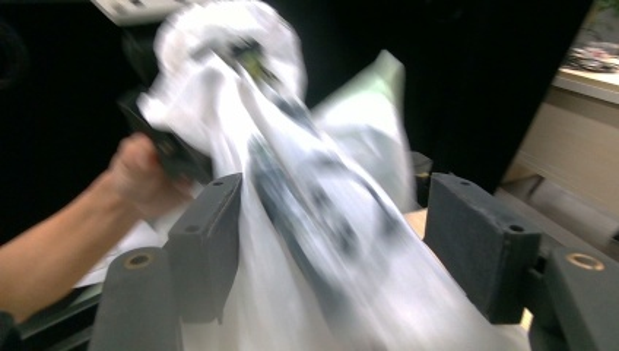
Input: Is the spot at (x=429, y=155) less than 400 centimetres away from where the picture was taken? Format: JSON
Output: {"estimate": true}
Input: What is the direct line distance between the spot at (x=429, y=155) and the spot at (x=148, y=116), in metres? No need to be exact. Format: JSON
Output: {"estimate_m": 1.89}
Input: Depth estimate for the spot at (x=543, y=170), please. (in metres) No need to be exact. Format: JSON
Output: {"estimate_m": 1.61}
